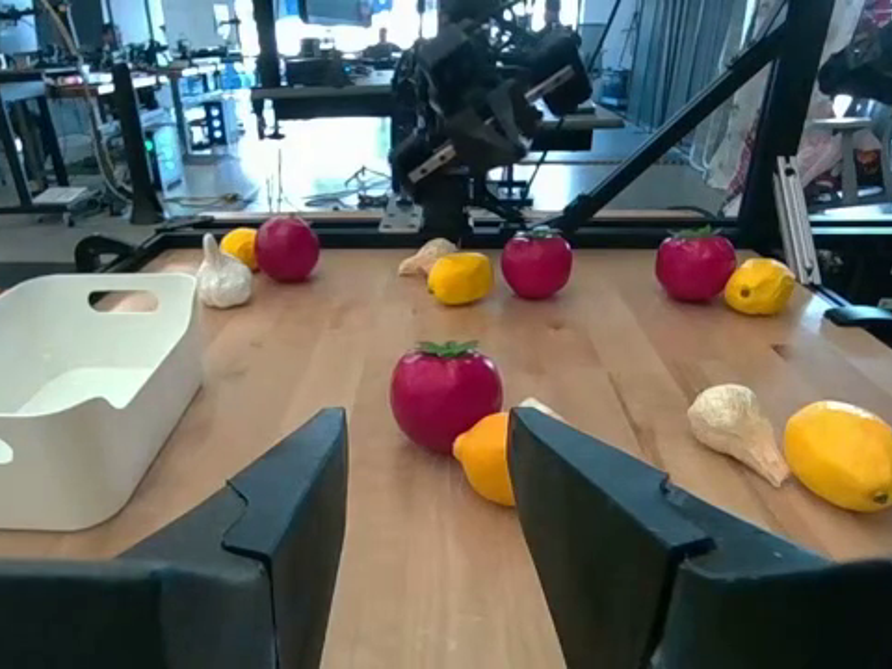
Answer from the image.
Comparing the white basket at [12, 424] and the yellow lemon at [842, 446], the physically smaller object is the yellow lemon.
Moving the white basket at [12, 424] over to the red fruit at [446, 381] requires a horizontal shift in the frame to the right.
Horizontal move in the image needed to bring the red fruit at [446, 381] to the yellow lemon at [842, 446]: right.
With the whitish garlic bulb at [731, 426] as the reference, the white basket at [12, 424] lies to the left in the picture.
